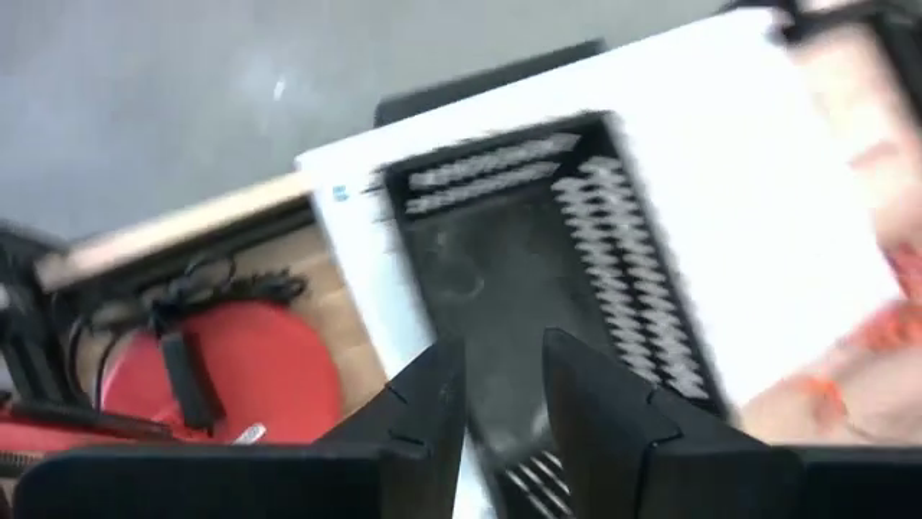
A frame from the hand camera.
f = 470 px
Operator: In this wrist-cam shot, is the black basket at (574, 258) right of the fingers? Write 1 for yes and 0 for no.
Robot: 1
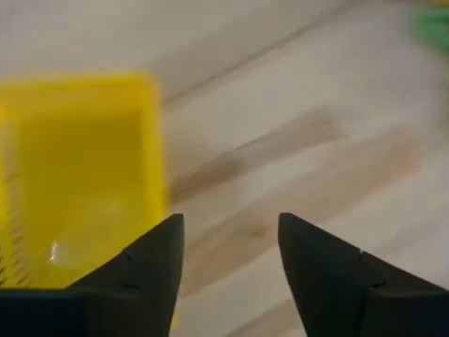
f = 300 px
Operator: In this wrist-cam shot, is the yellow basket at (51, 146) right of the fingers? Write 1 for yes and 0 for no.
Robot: 0
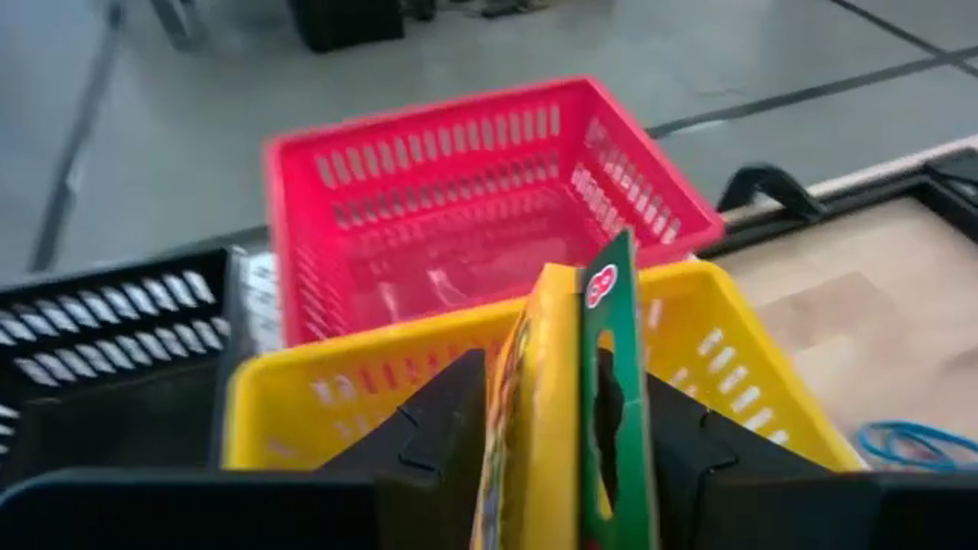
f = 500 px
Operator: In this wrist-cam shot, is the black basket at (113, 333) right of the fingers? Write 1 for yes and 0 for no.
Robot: 0
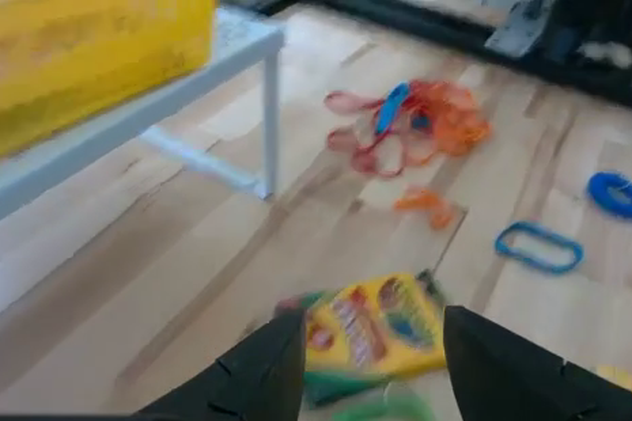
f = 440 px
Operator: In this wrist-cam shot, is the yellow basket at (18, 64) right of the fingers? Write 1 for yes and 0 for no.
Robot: 0
